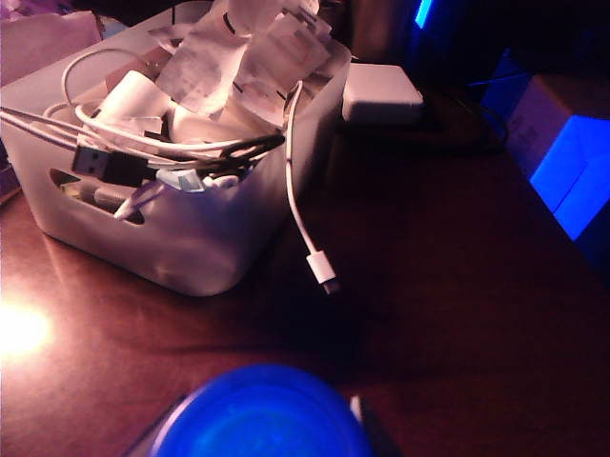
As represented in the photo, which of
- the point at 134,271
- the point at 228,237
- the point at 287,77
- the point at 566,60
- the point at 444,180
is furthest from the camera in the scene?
the point at 566,60

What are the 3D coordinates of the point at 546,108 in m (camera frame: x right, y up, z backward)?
(0.257, 0.134, -0.480)

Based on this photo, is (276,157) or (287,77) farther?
(287,77)

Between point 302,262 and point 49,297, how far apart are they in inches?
5.98

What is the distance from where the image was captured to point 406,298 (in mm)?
286

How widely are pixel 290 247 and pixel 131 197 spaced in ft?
0.42

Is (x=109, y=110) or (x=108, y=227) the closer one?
(x=108, y=227)

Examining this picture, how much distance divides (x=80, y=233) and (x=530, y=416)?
0.28 m

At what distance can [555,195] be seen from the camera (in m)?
0.51

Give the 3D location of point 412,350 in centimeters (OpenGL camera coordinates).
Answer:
(5.9, -7.2, -25.9)

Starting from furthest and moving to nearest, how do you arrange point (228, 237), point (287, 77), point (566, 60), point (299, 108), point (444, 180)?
point (566, 60) > point (444, 180) > point (287, 77) > point (299, 108) > point (228, 237)

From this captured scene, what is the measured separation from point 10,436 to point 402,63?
0.49 metres

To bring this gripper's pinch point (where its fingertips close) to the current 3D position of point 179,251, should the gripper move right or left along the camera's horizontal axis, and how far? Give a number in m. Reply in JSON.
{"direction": "left", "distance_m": 0.063}

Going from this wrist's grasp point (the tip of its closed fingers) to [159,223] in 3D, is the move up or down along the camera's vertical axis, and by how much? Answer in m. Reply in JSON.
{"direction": "up", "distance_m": 0.041}

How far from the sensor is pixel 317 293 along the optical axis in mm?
278

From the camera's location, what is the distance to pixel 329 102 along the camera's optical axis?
1.046 ft

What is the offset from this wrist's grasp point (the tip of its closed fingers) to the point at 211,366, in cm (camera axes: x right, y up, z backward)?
(-4.6, -3.6, -13.9)

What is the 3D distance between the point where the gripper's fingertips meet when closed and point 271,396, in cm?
1.5

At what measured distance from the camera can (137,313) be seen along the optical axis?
249mm

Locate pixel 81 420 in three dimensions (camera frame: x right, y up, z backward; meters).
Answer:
(-0.110, -0.091, -0.206)

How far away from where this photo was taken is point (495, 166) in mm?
412

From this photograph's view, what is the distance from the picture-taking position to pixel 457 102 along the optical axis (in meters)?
0.48

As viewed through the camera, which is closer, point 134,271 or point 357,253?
point 134,271

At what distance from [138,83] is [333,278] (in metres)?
0.18

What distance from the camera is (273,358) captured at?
0.24m

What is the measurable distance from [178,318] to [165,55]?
0.615 ft

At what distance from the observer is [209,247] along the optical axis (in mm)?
233
